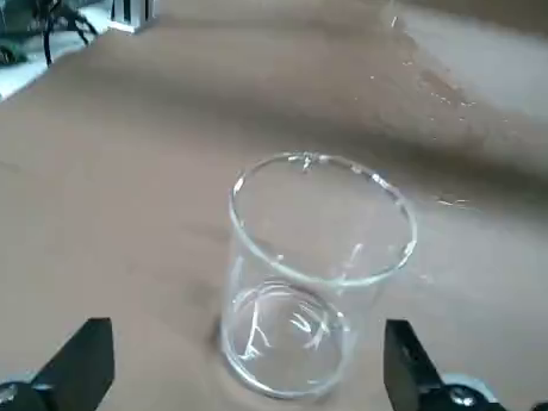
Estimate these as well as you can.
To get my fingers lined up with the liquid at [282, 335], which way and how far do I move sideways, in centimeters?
1.0 cm right
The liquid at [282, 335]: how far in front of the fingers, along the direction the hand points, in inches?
4.7 in
